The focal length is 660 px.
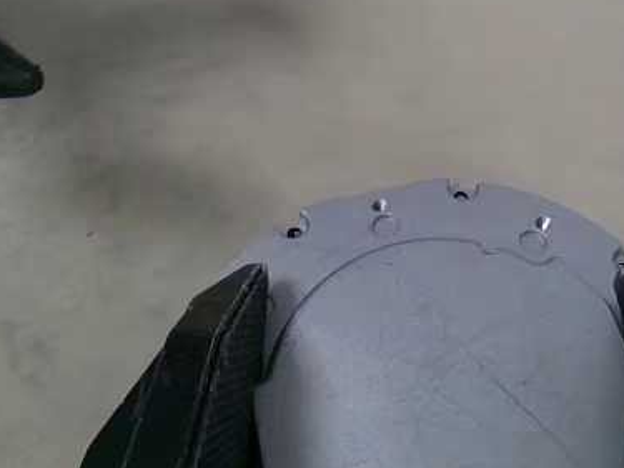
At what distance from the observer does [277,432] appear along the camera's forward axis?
9.2cm

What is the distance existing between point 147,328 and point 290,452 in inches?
2.26

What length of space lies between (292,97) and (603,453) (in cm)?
11.8

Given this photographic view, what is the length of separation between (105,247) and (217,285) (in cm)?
5.9

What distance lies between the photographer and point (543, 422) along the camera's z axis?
0.087 metres

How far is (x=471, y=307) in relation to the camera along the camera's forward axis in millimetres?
99

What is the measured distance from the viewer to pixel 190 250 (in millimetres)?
149

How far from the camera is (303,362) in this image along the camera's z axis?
0.322 feet

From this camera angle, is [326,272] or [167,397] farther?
[326,272]

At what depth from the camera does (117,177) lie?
6.47 inches

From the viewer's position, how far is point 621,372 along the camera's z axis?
0.091 meters

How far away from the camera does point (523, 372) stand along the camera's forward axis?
3.59 inches

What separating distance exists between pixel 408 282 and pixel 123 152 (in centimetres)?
9.5

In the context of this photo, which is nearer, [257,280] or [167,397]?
[167,397]

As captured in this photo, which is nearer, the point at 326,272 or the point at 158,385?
the point at 158,385

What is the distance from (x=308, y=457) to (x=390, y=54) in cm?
12.1

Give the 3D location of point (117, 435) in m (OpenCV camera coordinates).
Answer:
(-0.020, 0.021, 0.072)

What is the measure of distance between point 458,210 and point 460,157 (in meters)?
0.045

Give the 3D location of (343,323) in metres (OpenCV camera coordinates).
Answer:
(0.005, 0.013, 0.100)

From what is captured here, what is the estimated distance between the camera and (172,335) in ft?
0.282

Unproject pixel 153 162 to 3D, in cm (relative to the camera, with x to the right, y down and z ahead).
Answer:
(-3.9, -1.8, 16.6)
